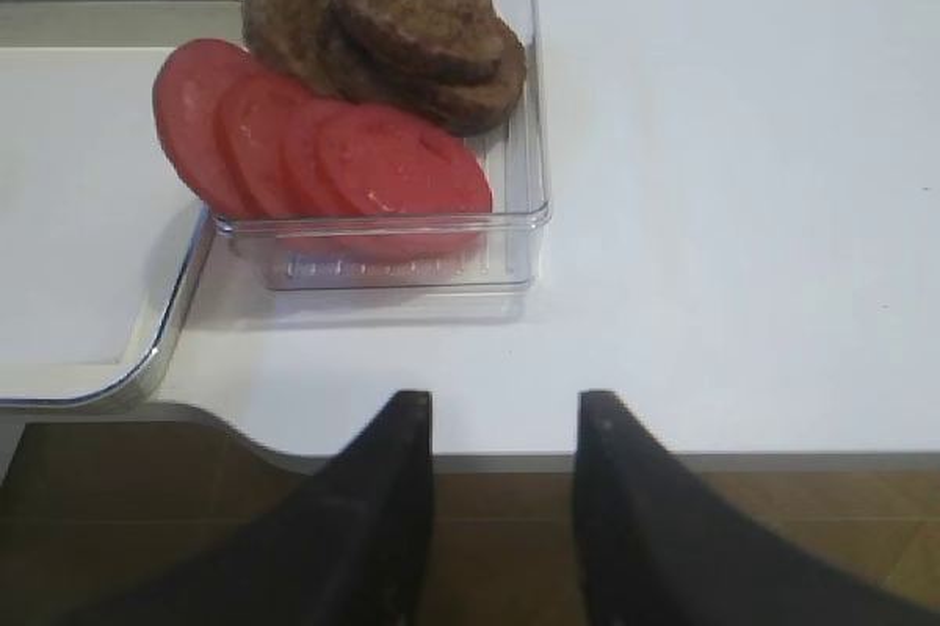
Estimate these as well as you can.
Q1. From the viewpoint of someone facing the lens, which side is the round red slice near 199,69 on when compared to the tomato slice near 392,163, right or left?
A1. Right

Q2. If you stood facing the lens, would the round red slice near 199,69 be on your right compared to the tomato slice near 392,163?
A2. Yes

